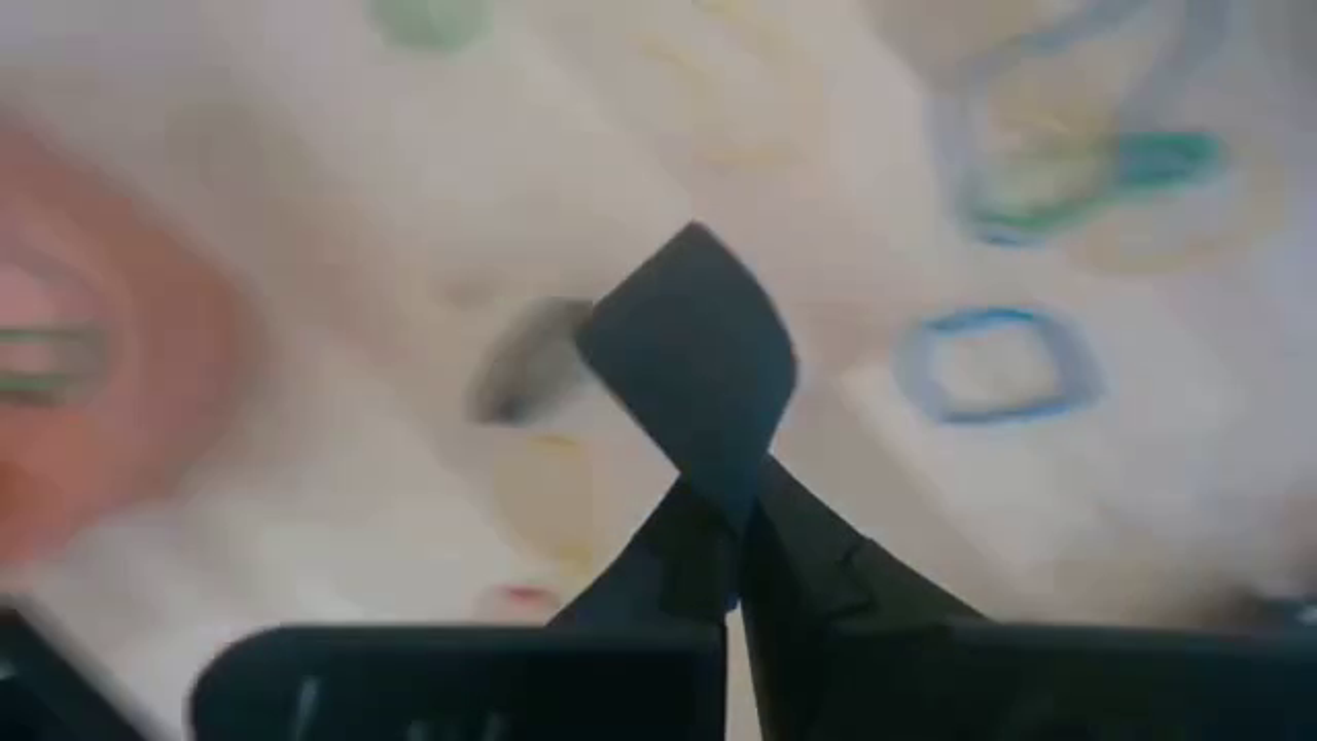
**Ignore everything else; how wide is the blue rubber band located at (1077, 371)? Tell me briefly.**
About 0.044 m.

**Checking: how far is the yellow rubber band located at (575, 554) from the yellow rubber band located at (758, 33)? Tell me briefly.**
My estimate is 0.211 m.

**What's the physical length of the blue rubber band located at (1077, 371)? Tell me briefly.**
around 0.073 m

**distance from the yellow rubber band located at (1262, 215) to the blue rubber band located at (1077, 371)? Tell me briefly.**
Somewhere around 0.084 m.

